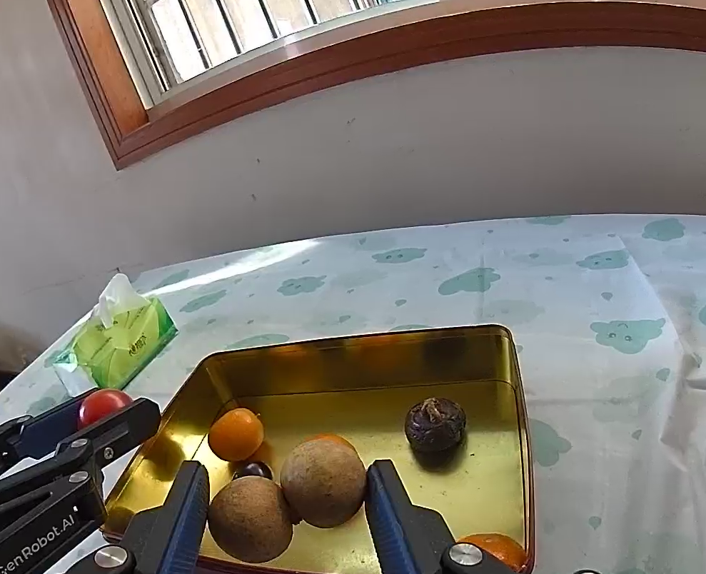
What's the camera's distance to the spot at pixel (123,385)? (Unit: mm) The depth is 419 mm.
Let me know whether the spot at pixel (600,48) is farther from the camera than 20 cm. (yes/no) yes
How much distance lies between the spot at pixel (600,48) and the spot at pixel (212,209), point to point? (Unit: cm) About 76.2 cm apart.
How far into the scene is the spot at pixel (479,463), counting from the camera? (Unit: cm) 23.9 cm, roughly.
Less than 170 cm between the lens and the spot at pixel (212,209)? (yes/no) yes
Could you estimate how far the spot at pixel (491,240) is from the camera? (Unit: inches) Close to 20.0 in.
